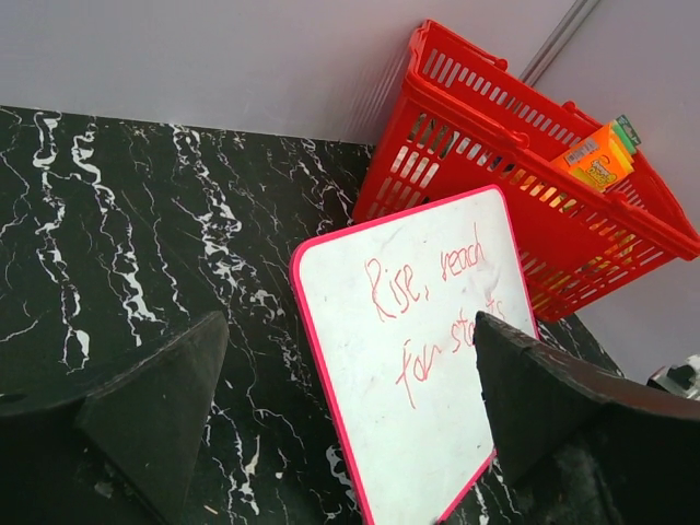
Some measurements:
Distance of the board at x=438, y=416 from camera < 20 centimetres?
no
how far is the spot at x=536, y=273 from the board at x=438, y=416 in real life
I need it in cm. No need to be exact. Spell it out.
thirty-three centimetres
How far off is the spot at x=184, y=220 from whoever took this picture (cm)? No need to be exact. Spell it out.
fifty-one centimetres
